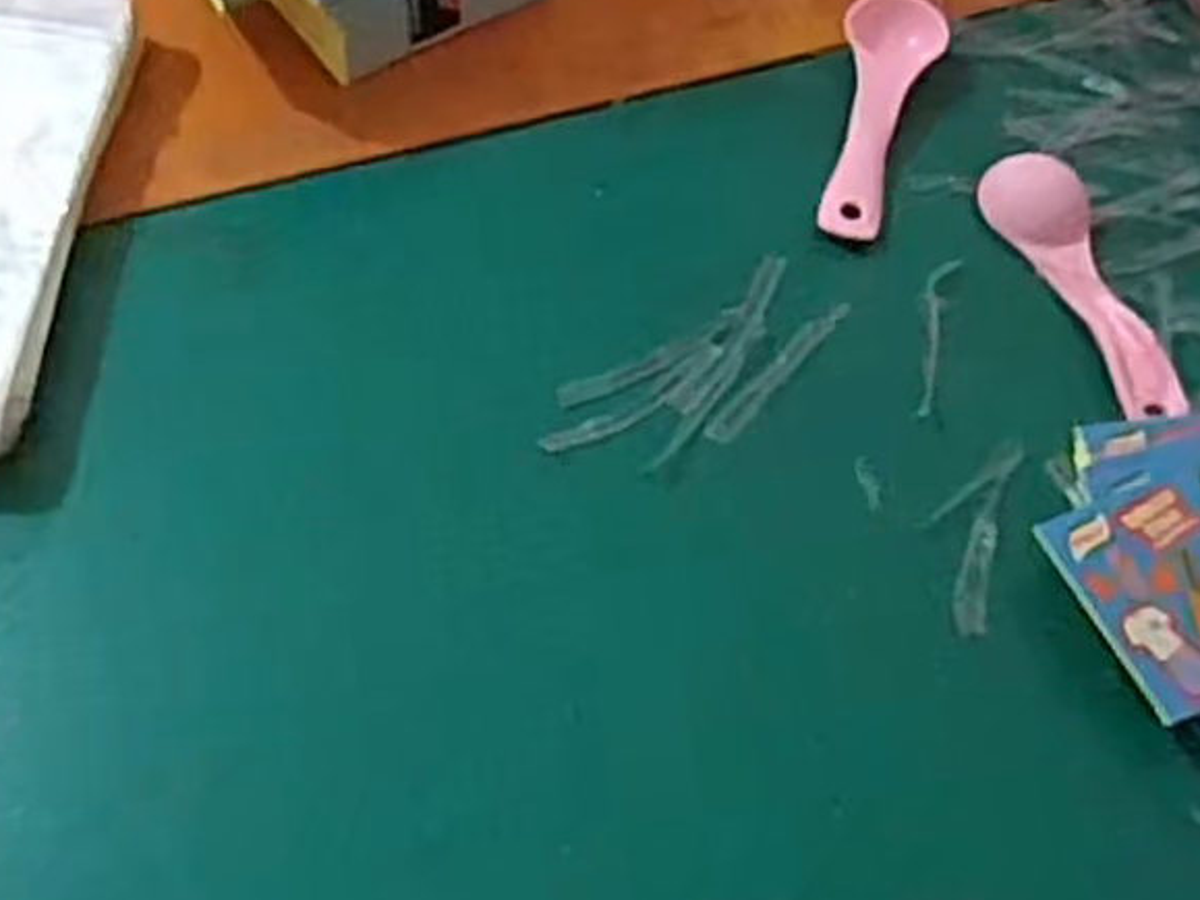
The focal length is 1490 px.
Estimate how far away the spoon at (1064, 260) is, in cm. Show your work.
Opposite edges: (1003, 158), (1185, 413)
Actual size parallel to the image plane ≈ 10.2 cm
Apparent size = √((1185 - 1003)² + (413 - 158)²) = 313 px
Depth = focal length · actual size / apparent size = 1490 · 10.2 / 313 = 48.6 cm
